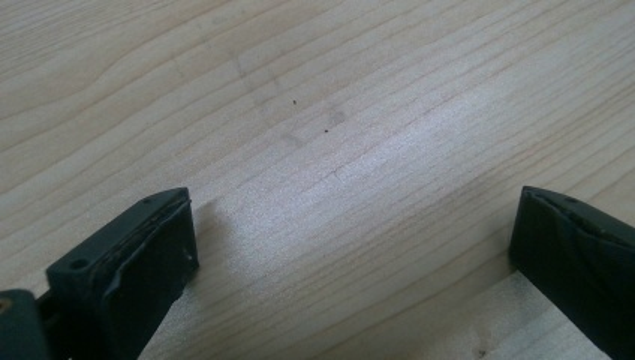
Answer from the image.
[INFO] measured depth of the point at x=292, y=62: 0.11 meters
[INFO] distance from camera to the point at x=463, y=218: 0.10 meters
[INFO] camera-to-point at x=152, y=264 distance: 0.07 meters
